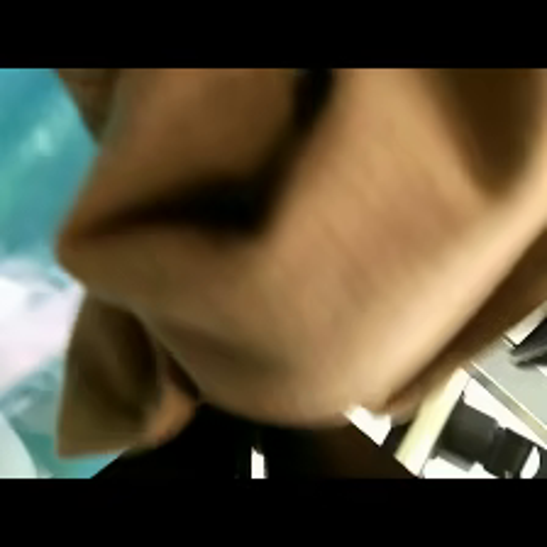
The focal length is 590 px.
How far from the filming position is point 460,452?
886 millimetres

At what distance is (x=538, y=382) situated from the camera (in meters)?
0.392

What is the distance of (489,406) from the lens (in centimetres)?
92.7

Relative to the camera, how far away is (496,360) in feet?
1.311

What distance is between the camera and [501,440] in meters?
0.868

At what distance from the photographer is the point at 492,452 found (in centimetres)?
86.2

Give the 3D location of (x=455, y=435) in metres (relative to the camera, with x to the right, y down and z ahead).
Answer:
(0.305, 0.234, 0.890)

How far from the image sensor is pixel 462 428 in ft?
2.911

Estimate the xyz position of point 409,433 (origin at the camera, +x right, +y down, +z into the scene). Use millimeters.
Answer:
(165, 162, 627)

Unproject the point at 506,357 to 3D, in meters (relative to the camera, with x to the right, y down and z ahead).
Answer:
(0.173, 0.052, 0.402)

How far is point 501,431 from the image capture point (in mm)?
887

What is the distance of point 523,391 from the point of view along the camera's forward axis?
384 mm
